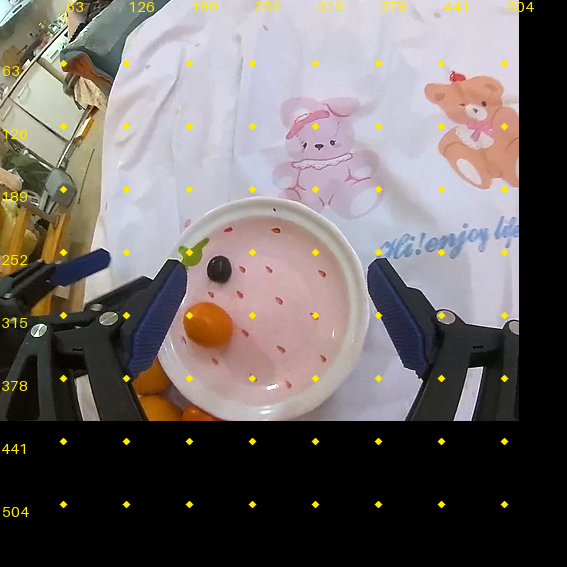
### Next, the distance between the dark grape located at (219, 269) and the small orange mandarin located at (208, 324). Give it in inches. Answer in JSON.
{"estimate_in": 2.2}

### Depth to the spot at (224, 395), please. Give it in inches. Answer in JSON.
{"estimate_in": 7.6}

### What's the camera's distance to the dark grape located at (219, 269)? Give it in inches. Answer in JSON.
{"estimate_in": 9.9}

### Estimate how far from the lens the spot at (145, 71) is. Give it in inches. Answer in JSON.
{"estimate_in": 16.0}

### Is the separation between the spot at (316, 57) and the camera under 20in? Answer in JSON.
{"estimate": true}

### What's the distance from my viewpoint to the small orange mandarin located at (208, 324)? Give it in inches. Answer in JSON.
{"estimate_in": 8.4}

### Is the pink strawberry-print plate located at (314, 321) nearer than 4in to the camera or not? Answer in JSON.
{"estimate": false}

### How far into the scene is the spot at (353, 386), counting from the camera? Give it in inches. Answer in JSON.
{"estimate_in": 6.5}

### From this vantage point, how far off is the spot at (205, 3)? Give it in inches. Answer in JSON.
{"estimate_in": 18.1}

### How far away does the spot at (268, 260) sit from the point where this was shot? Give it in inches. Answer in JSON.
{"estimate_in": 9.8}

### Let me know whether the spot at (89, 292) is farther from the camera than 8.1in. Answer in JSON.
{"estimate": true}

